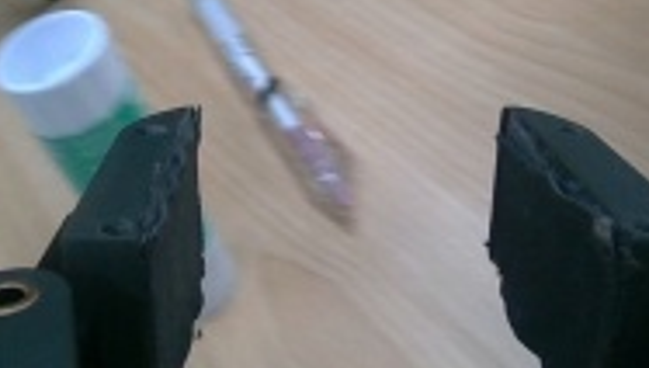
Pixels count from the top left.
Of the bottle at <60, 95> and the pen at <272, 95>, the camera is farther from the pen.
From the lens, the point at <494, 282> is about 0.207 meters away.
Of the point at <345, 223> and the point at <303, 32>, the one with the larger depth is the point at <303, 32>.
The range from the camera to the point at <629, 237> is 0.072 meters.
